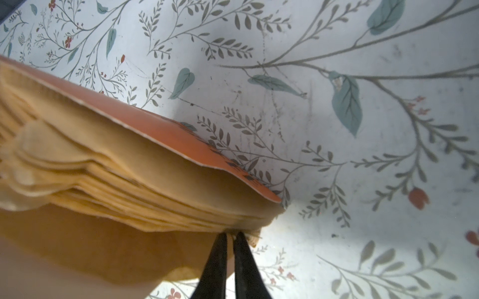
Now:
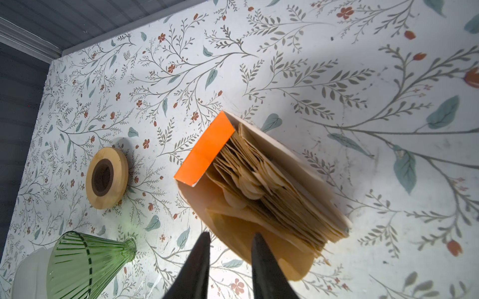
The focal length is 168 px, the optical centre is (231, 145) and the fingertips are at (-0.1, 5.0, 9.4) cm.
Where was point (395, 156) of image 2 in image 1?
[333, 87]
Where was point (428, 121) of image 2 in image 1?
[370, 25]
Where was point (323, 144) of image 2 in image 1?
[244, 94]
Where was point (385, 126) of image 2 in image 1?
[315, 49]
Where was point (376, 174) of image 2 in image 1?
[312, 119]
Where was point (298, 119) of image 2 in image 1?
[212, 68]
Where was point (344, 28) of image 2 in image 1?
out of view
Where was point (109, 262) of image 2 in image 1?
out of view
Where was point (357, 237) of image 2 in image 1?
[298, 209]
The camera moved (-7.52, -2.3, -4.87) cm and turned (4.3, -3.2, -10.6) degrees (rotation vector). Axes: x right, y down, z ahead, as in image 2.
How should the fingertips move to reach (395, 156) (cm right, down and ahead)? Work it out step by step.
In image 1: (333, 87)
Lens distortion: small
With the camera's turn undone = (333, 87) rotated by (-4.3, 3.2, 10.6) degrees = (352, 120)
Disparity in x = 352 - 395 = -43 px
Pixels from centre = 352 - 231 = 121 px
Depth = (focal length · move right - pixels from centre · move ahead) / disparity = (168 · (-7.52) - 121 · (-4.87)) / (-43) = (-1263.36 - (-589.27)) / (-43) = -674.09 / (-43) = 15.7 cm
Right of the camera = (x - centre x) · depth / focal length = (395 - 231) · 15.7 / 168 = 15.3 cm
Down from the camera = (y - centre y) · depth / focal length = (156 - 145) · 15.7 / 168 = 1.0 cm
Offset = (right, down, depth) - fingertips = (15.3, 1.0, 15.7) - (-0.1, 5.0, 9.4) = (15.4, -4.0, 6.3) cm
Would closing now pinch that exact spot? no
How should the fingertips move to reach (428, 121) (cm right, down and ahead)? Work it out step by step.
In image 1: (370, 25)
Lens distortion: small
With the camera's turn undone = (370, 25) rotated by (-4.3, 3.2, 10.6) degrees = (399, 65)
Disparity in y = 65 - 121 = -56 px
Pixels from centre = 65 - 145 = -80 px
Depth = (focal length · move down - pixels from centre · move ahead) / disparity = (168 · (-2.3) - (-80) · (-4.87)) / (-56) = (-386.4 - 389.6) / (-56) = -776 / (-56) = 13.9 cm
Right of the camera = (x - centre x) · depth / focal length = (428 - 231) · 13.9 / 168 = 16.3 cm
Down from the camera = (y - centre y) · depth / focal length = (121 - 145) · 13.9 / 168 = -2.0 cm
Offset = (right, down, depth) - fingertips = (16.3, -2.0, 13.9) - (-0.1, 5.0, 9.4) = (16.4, -7.0, 4.5) cm
Would closing now pinch that exact spot? no
